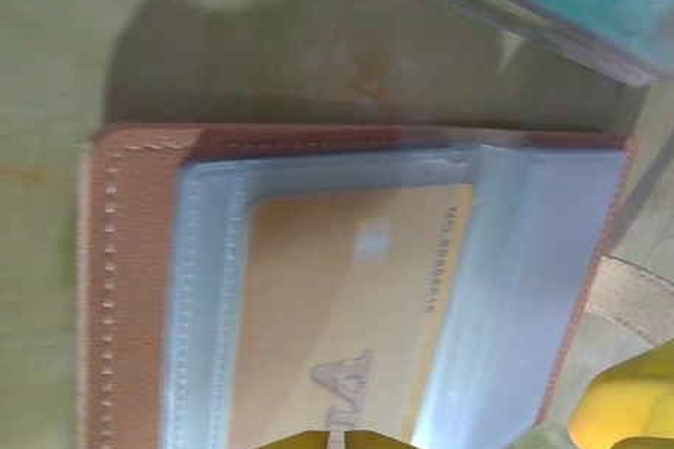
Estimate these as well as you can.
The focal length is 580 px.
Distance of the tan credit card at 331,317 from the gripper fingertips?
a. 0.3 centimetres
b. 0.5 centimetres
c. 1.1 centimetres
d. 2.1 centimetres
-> d
